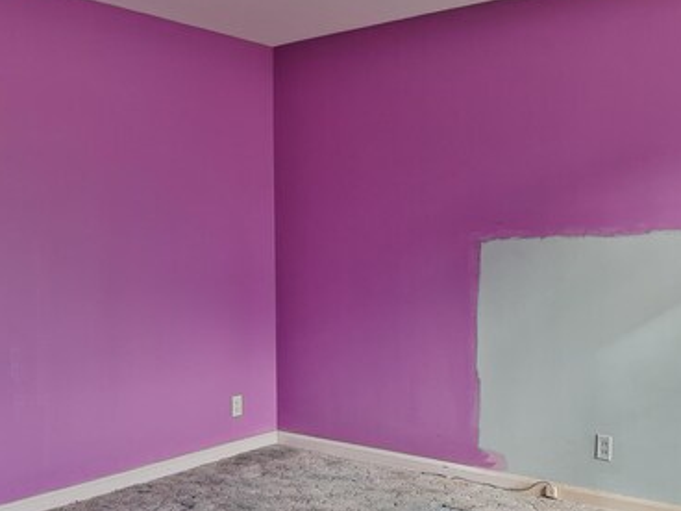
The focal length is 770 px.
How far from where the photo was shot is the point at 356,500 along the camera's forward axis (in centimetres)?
360

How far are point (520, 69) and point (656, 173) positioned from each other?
84cm

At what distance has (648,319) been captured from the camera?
10.9 ft

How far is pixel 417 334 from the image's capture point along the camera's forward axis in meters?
4.12

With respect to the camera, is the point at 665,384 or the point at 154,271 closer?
the point at 665,384

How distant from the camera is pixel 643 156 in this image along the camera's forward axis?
336 cm

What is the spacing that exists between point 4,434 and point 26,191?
108 centimetres

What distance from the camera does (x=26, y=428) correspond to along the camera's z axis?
353 centimetres

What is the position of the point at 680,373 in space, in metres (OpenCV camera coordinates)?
(1.46, 0.50, 3.23)

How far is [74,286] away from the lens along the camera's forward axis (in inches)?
147

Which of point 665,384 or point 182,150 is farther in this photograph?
point 182,150

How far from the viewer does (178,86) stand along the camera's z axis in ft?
13.8

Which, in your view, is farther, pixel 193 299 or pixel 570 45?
pixel 193 299

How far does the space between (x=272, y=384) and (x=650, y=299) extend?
2.34 meters

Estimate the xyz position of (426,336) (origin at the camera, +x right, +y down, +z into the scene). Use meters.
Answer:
(0.46, 0.43, 4.08)

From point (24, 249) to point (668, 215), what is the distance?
9.35 feet

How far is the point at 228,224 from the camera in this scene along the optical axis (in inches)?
176

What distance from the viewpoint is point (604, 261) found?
11.3ft

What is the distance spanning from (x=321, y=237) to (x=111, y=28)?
5.13ft

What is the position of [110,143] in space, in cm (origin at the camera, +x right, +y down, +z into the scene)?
(-113, -55, 387)

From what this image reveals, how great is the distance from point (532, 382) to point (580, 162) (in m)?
1.07
